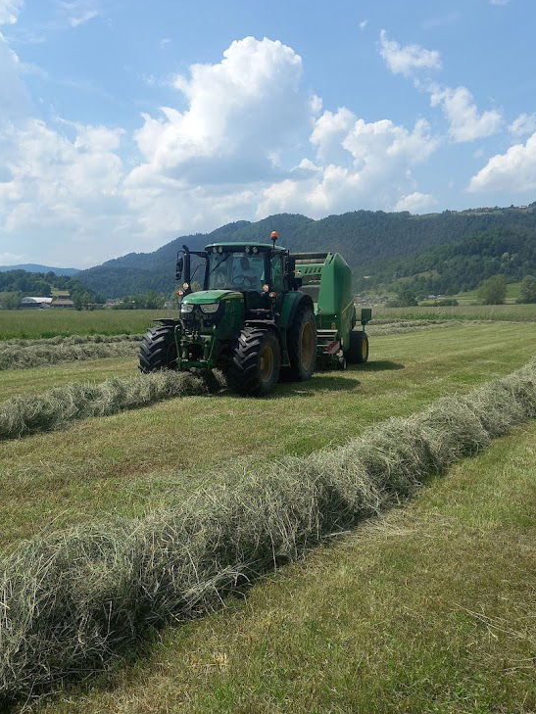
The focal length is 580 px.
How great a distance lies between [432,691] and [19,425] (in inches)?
235

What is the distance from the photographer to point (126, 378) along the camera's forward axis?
9.50 meters

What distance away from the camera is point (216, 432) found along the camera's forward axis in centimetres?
709

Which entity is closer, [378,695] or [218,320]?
[378,695]

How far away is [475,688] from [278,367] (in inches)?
298

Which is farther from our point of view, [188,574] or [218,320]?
[218,320]

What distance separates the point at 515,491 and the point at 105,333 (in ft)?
75.1

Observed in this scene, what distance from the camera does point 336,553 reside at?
4001 millimetres

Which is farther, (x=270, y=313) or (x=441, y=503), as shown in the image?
(x=270, y=313)

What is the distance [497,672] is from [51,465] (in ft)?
14.5

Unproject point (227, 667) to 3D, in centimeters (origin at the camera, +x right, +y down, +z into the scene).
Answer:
(-19, 144, 263)

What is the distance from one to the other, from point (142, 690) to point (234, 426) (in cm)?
495

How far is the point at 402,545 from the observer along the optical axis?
4.11m

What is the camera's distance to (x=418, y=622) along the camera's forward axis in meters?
3.08

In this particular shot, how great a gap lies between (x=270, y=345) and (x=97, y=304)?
6964 centimetres

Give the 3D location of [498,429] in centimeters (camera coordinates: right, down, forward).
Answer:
(284, 91, 747)

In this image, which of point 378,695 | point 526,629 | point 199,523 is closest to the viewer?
point 378,695

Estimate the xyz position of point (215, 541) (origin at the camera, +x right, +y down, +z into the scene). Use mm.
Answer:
(-337, 1165, 3613)

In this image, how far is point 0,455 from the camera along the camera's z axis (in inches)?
239

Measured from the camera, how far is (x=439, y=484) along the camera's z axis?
550 centimetres

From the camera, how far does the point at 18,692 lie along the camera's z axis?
8.03ft

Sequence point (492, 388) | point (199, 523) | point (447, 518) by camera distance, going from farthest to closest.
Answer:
point (492, 388)
point (447, 518)
point (199, 523)

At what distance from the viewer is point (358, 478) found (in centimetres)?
483
